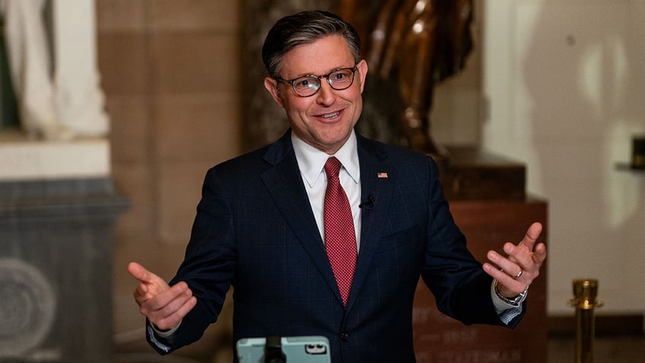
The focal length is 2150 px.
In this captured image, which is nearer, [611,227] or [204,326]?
[204,326]

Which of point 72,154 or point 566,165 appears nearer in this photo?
point 72,154

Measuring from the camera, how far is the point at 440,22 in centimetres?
1070

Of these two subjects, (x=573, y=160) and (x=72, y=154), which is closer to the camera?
(x=72, y=154)

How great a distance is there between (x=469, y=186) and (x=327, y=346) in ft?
23.4

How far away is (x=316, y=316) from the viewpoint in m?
5.36

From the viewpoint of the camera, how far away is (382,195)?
5.55m

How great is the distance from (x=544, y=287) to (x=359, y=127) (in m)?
1.80

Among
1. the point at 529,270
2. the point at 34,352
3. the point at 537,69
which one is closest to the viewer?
the point at 529,270

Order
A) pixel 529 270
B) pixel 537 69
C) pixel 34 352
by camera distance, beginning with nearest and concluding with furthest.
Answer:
pixel 529 270 < pixel 34 352 < pixel 537 69

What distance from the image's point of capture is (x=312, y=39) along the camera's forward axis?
5.25 m

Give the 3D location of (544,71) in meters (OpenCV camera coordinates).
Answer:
(1.34, -0.66, 12.90)

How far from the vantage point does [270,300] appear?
545 centimetres

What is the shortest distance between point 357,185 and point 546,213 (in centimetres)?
494

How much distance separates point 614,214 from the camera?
13.1 meters

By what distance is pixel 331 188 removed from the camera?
5.54m

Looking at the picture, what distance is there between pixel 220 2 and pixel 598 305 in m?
7.77

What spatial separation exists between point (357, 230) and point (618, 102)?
756 cm

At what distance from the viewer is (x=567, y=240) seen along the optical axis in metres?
13.1

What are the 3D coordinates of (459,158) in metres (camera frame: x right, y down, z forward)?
(0.73, -0.12, 11.36)

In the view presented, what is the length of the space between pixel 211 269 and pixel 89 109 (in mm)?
5071

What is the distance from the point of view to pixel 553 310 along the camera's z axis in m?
13.1

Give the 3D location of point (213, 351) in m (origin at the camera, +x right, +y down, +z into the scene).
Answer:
(-0.66, 1.03, 13.01)
